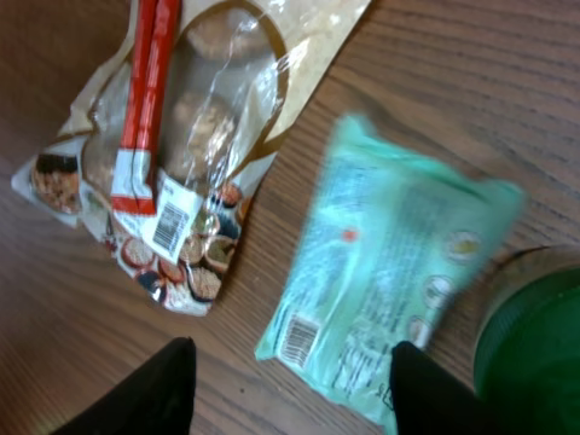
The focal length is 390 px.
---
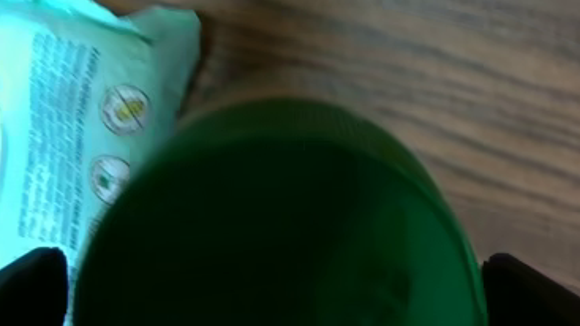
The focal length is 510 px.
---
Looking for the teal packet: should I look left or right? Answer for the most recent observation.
left
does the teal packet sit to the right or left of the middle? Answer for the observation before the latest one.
right
